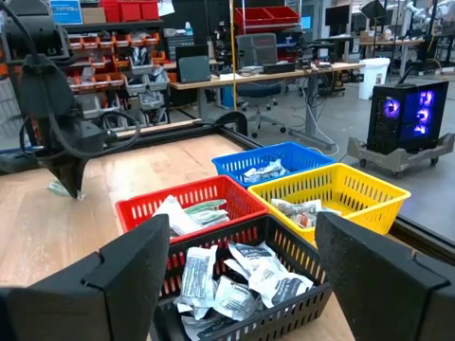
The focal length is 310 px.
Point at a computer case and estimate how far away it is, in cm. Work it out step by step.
Location: (407, 109)
Edges: (407, 84), (407, 151)
Apparent size = 151 - 84 = 67 px
Real size ≈ 49.5 cm
Depth = focal length × real size / apparent size = 310 × 49.5 / 67 = 229.0 cm
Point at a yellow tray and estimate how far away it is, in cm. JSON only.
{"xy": [367, 199], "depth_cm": 38.8}
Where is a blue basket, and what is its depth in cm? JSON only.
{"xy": [300, 159], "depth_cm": 50.3}
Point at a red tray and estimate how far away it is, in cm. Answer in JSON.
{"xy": [217, 188], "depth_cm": 42.1}
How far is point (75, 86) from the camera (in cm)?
215.2
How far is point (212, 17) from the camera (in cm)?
480.7
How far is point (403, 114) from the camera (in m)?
2.154
